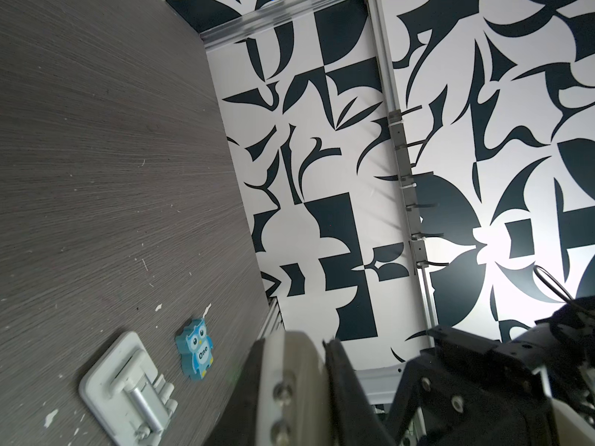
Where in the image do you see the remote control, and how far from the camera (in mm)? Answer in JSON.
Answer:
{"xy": [296, 385], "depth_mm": 66}

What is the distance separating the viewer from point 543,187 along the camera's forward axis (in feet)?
2.093

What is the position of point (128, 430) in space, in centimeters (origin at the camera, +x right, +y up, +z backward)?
(-17.2, -19.7, -26.0)

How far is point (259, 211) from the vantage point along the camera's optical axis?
757mm

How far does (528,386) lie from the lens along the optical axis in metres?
0.135

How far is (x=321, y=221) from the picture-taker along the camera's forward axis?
73.5 cm

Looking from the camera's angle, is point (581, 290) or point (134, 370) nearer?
point (134, 370)

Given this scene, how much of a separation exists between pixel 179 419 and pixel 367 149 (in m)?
0.653

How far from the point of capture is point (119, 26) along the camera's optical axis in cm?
35.2

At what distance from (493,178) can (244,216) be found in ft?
2.165

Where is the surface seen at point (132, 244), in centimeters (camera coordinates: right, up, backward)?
(-20.8, -2.4, -31.2)

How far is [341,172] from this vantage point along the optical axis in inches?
27.61

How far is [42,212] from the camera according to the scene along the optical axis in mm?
223

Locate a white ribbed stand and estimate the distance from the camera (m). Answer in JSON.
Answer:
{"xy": [126, 382], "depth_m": 0.251}

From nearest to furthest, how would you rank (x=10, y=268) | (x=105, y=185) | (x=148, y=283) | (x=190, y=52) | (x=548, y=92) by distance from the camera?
1. (x=10, y=268)
2. (x=105, y=185)
3. (x=148, y=283)
4. (x=190, y=52)
5. (x=548, y=92)

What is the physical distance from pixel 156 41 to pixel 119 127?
21.8 centimetres

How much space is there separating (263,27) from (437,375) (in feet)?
2.584

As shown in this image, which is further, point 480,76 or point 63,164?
point 480,76

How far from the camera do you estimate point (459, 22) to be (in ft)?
1.963
